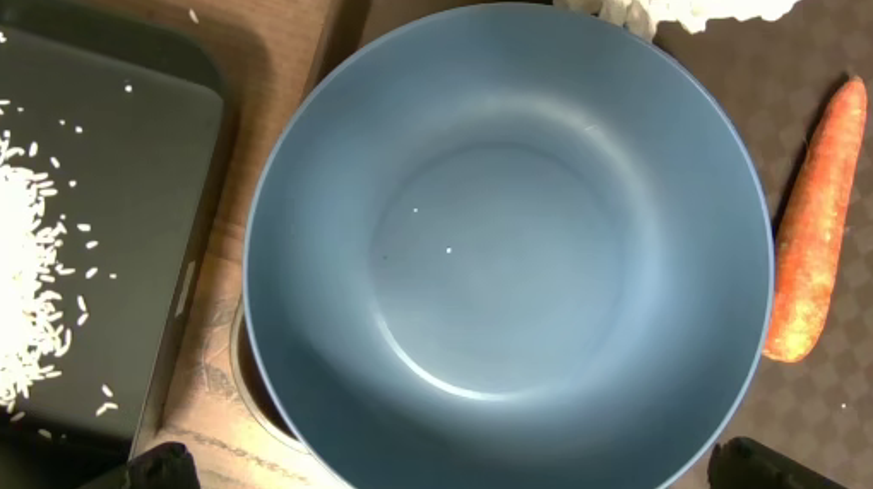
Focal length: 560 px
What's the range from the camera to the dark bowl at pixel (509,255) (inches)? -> 10 in.
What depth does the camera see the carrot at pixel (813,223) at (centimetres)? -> 24 cm.
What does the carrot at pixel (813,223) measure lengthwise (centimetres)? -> 13 cm.
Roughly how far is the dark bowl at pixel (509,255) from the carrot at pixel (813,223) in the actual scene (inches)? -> 5 in.
